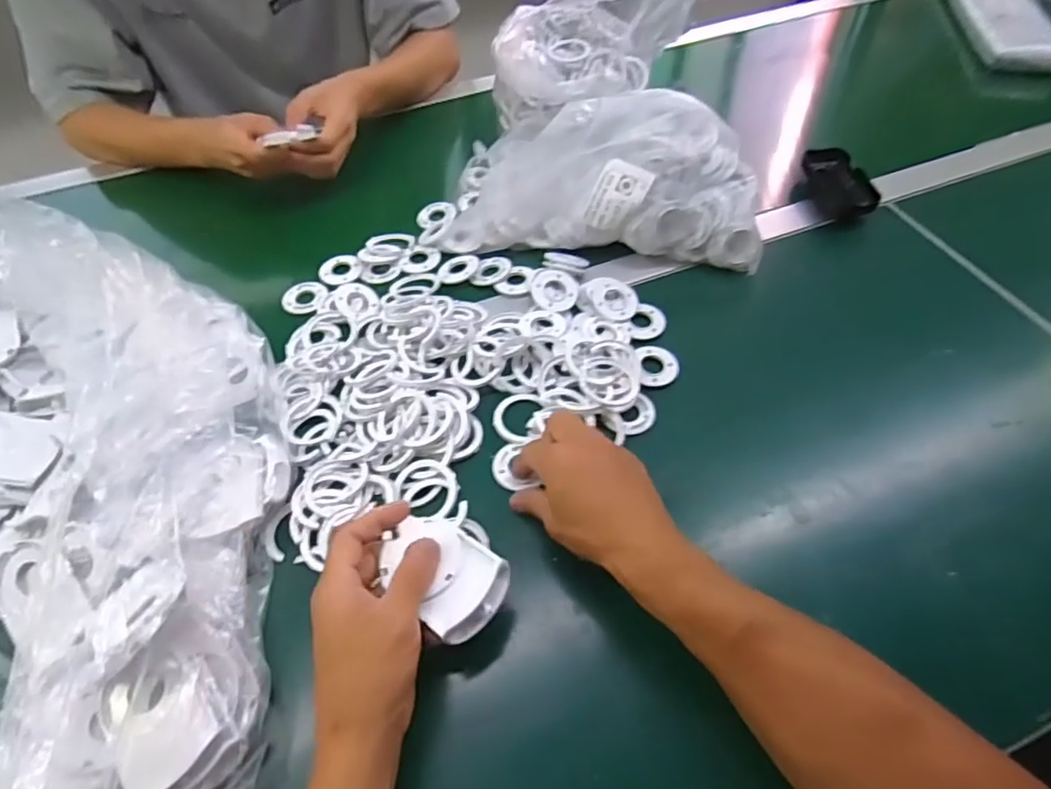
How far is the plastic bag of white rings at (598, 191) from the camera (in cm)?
61.8
